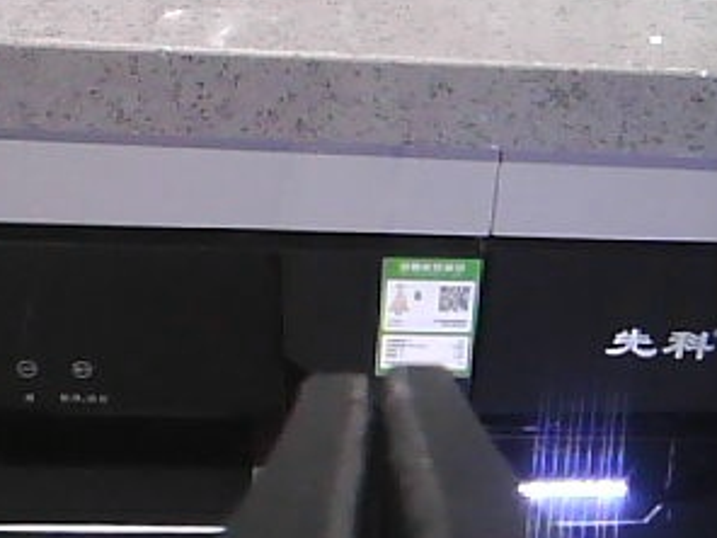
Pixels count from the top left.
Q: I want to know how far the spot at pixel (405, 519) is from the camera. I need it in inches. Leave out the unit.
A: 3.9
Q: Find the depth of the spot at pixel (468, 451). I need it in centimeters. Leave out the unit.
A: 9.9
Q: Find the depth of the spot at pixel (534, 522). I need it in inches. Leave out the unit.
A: 3.5
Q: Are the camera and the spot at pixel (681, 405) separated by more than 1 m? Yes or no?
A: no
